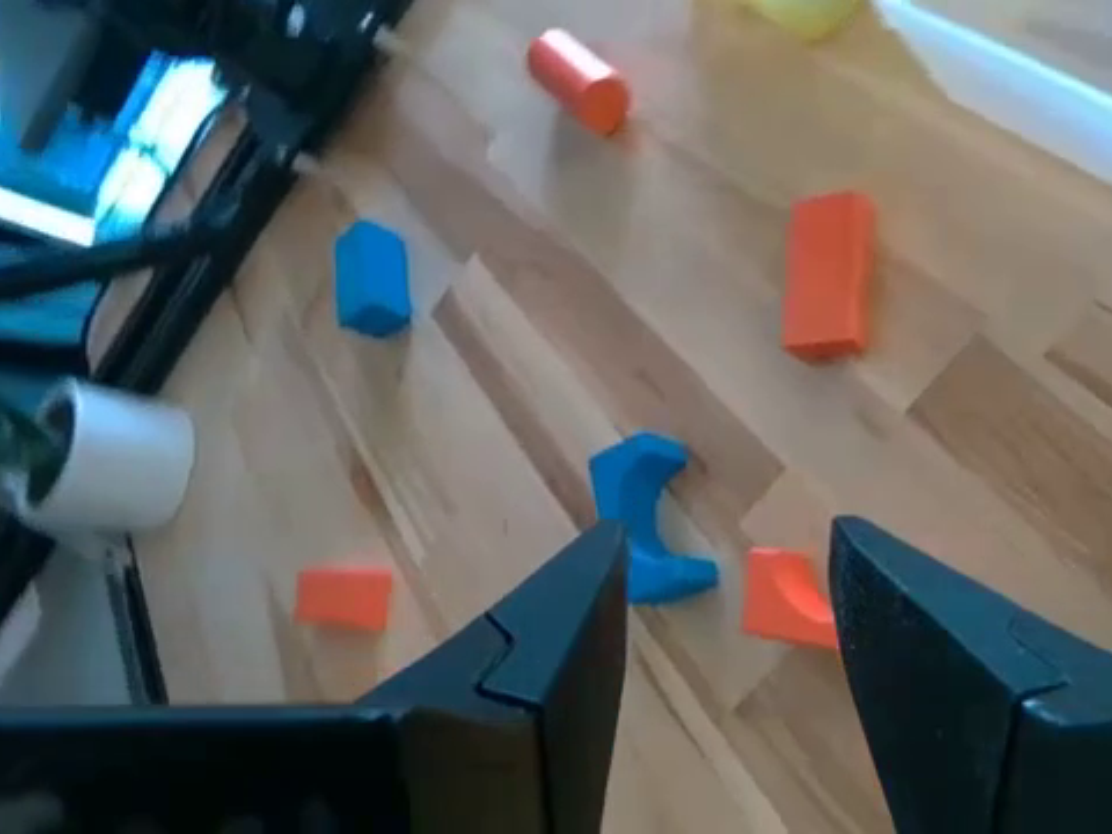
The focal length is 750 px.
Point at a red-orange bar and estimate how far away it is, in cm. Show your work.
Position in the image: (828, 274)
Endpoints: (824, 359), (833, 192)
Span in the image = sqrt((833 - 824)**2 + (359 - 192)**2) = 167 px
Actual span ~ 6.6 cm
Depth = focal length * actual span / span in the image = 750 * 6.6 / 167 = 29.6 cm
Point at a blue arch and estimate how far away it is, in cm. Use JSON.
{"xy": [652, 522], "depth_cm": 31.3}
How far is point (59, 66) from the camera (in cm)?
74.7
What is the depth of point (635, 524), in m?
0.302
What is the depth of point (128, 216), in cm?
73.0
